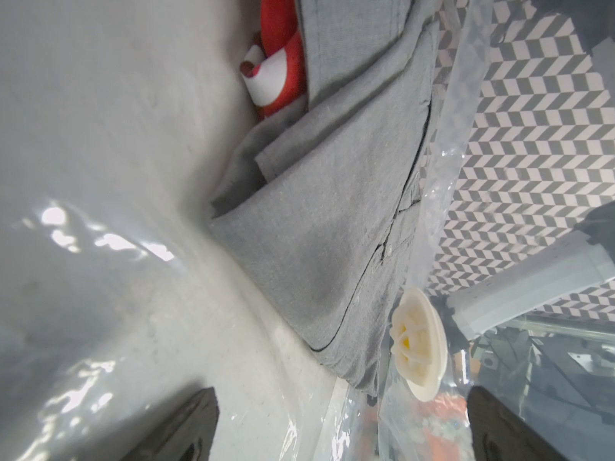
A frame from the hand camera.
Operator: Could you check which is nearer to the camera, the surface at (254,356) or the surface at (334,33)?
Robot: the surface at (334,33)
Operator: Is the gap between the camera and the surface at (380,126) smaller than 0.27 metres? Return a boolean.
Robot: true
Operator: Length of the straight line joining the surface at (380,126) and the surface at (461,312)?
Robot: 0.335 metres
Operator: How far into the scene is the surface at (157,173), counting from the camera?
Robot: 0.065 metres
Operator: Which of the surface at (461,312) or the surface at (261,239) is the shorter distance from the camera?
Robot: the surface at (261,239)
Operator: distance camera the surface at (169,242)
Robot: 0.070 metres
